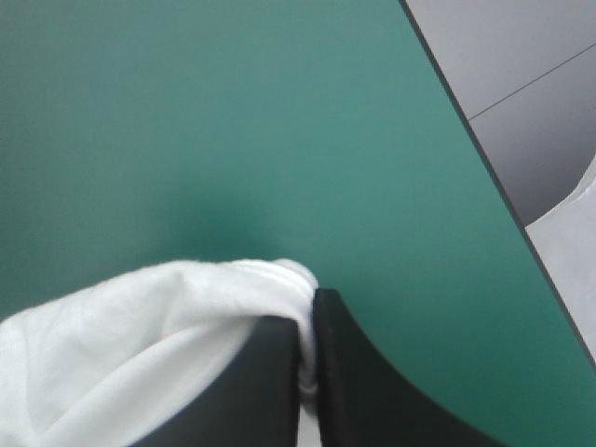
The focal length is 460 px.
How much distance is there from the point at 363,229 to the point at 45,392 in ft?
0.341

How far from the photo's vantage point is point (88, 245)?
15.2 centimetres

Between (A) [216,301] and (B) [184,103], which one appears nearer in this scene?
(A) [216,301]

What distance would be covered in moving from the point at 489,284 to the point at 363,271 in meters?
0.043

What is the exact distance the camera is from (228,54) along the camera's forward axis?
6.24 inches

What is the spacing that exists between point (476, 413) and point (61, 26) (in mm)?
187

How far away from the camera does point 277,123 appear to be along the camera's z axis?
0.154m

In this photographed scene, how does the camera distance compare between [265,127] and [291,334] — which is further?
[265,127]

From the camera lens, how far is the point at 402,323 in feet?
0.504

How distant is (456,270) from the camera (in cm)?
15.6

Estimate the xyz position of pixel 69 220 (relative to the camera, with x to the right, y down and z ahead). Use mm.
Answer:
(-74, 6, 151)

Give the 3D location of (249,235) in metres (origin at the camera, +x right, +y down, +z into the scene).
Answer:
(-0.016, 0.011, 0.153)

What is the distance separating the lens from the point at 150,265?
0.151 metres

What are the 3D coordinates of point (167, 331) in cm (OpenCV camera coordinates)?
(-3.4, 3.4, 12.2)

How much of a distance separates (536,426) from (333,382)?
0.115 m

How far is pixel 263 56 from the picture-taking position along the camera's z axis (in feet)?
0.509

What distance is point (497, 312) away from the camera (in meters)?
0.156

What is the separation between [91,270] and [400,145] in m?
0.111

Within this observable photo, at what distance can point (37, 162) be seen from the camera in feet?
0.495

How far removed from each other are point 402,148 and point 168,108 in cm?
8.1
